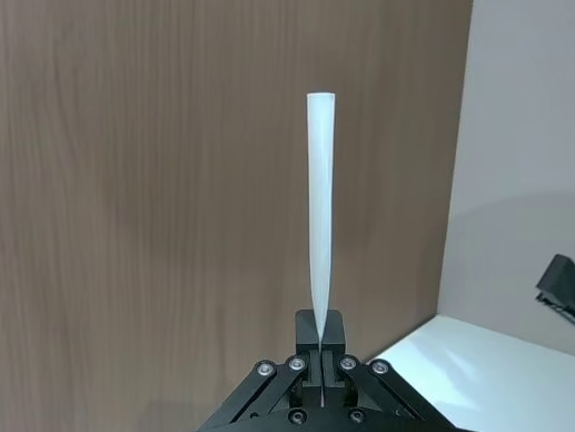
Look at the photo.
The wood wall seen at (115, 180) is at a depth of 29.5cm.
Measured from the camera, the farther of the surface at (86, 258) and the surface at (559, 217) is the surface at (559, 217).
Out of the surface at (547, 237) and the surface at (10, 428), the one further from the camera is the surface at (547, 237).
